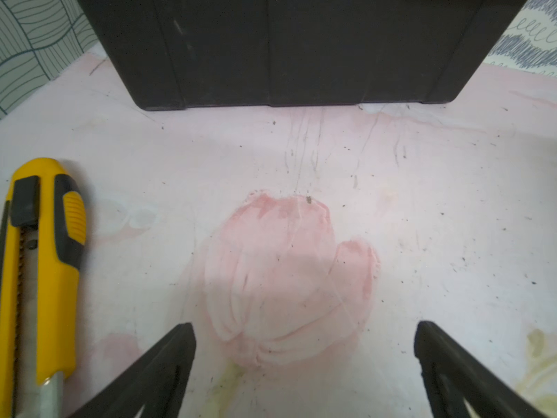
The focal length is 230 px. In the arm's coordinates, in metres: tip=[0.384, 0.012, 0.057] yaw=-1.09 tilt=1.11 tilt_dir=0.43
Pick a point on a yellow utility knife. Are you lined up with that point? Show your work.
Yellow utility knife: at (37, 275)
Going straight down, the gripper lands at: (298, 350)
Offset right in the picture ≈ -0.140 m
Offset up in the picture ≈ 0.030 m
Picture right, in the arm's axes = (cos(yaw), sin(yaw)) = (cos(-1.09), sin(-1.09)) = (0.462, -0.887)
Picture up, in the arm's axes = (-sin(yaw), cos(yaw)) = (0.887, 0.462)
Move = offset right · picture right + offset up · picture up = -0.140 · (0.462, -0.887) + 0.030 · (0.887, 0.462) = (-0.038, 0.138) m
Goal = tip + move = (0.384, 0.012) + (-0.038, 0.138) = (0.346, 0.150) m
Length of the move = √((-0.038)² + 0.138²) = 0.143 m
Lined up (within 0.02 m)? 0.143 ≥ 0.02, so no
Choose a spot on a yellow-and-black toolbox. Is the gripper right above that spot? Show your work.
Yellow-and-black toolbox: at (300, 54)
Going straight down, the gripper lands at: (298, 350)
Offset right in the picture ≈ -0.004 m
Offset up in the picture ≈ 0.184 m
Picture right, in the arm's axes = (cos(yaw), sin(yaw)) = (cos(-1.09), sin(-1.09)) = (0.462, -0.887)
Picture up, in the arm's axes = (-sin(yaw), cos(yaw)) = (0.887, 0.462)
Move = offset right · picture right + offset up · picture up = -0.004 · (0.462, -0.887) + 0.184 · (0.887, 0.462) = (0.161, 0.089) m
Goal = tip + move = (0.384, 0.012) + (0.161, 0.089) = (0.545, 0.101) m
Length of the move = √(0.161² + 0.089²) = 0.184 m
Lined up (within 0.02 m)? 0.184 ≥ 0.02, so no
